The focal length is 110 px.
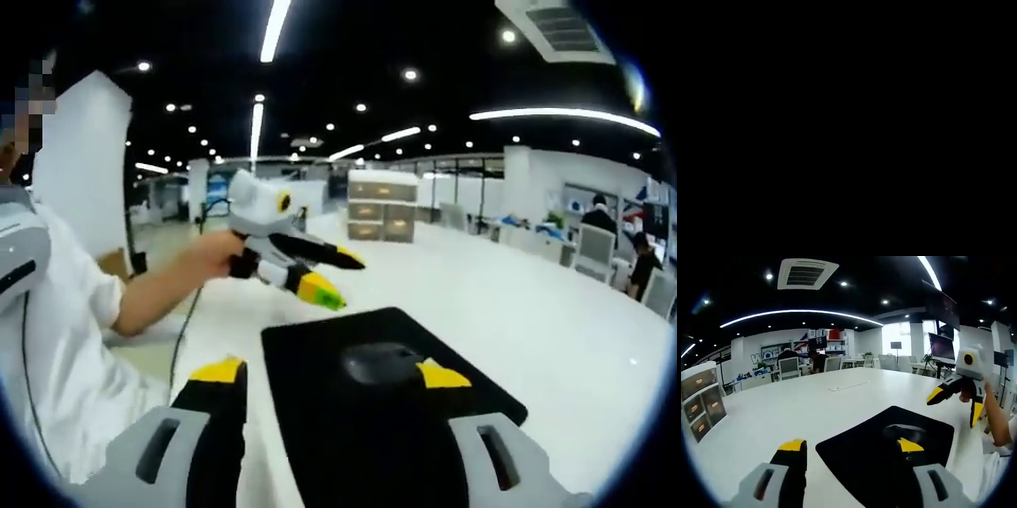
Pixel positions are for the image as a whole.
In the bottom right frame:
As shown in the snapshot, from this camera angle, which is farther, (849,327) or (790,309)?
(849,327)

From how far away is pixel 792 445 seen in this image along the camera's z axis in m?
0.080

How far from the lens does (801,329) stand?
14.710ft

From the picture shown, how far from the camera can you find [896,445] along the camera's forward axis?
0.083 m

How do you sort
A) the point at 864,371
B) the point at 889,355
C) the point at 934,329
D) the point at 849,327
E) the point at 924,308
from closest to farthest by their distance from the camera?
the point at 864,371 < the point at 889,355 < the point at 924,308 < the point at 934,329 < the point at 849,327

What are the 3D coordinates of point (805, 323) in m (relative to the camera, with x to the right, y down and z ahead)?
(-2.162, -3.107, 4.230)

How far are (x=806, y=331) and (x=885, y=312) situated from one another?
3850 mm

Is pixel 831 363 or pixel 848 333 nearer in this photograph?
pixel 831 363

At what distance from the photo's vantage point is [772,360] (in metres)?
3.938

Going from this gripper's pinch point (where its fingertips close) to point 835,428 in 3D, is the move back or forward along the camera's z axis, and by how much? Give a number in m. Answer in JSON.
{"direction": "forward", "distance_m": 0.114}

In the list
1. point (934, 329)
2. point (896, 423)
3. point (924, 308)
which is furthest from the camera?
point (934, 329)

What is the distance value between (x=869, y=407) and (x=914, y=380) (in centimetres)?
47.7

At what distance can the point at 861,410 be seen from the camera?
0.319 meters

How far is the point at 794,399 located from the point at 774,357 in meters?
4.918

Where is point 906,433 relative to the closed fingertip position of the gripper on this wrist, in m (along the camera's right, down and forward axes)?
(0.095, 0.022, 0.032)

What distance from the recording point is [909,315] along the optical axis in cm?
363.9

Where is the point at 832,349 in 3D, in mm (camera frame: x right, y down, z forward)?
(-938, -2006, 5320)

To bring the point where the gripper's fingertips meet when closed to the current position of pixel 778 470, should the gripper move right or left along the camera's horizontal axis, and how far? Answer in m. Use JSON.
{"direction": "left", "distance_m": 0.045}

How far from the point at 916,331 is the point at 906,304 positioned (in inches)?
61.10

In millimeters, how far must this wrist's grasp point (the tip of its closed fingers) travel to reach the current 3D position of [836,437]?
97

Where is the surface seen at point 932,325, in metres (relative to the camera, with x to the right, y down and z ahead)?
(3.455, -2.689, 3.113)

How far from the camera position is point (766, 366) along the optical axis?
2.293 meters

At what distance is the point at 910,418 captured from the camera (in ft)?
0.813

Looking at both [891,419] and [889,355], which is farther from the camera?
[889,355]

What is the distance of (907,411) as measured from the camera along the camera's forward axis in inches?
11.04

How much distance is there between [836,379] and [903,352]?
515.9 centimetres

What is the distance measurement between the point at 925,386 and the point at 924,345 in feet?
15.479
